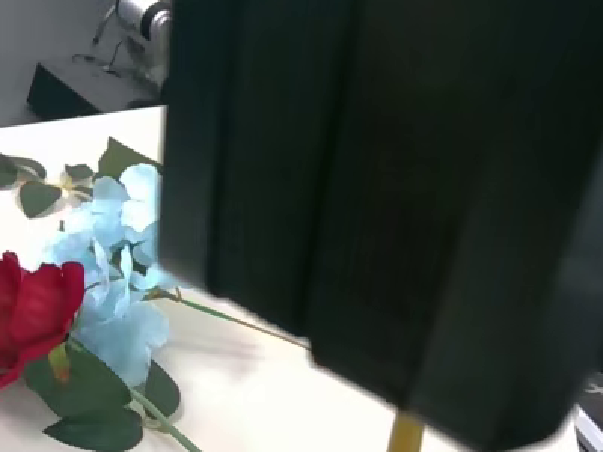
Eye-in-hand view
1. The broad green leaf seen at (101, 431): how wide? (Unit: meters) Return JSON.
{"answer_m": 0.023}
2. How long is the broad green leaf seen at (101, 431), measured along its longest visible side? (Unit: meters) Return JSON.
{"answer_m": 0.057}
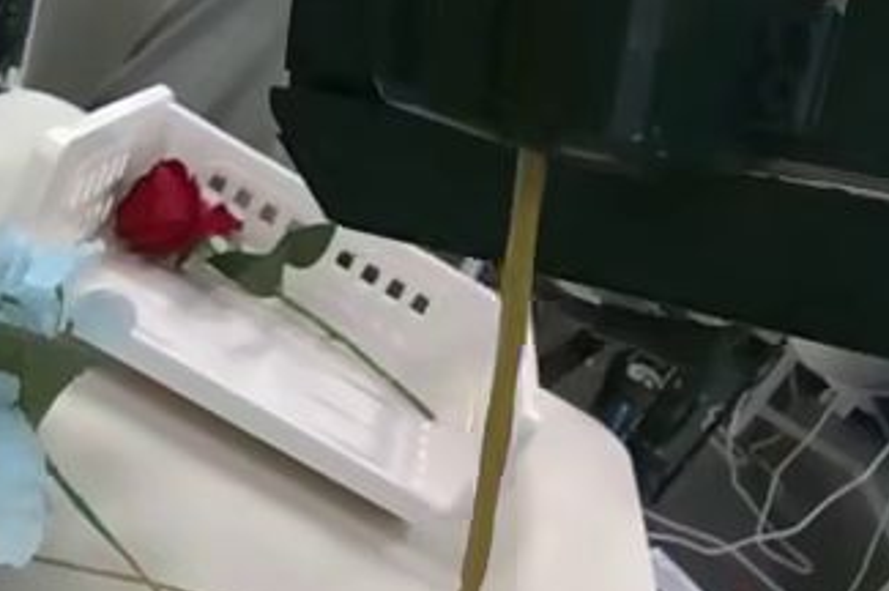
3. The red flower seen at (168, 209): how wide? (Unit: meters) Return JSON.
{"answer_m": 0.065}
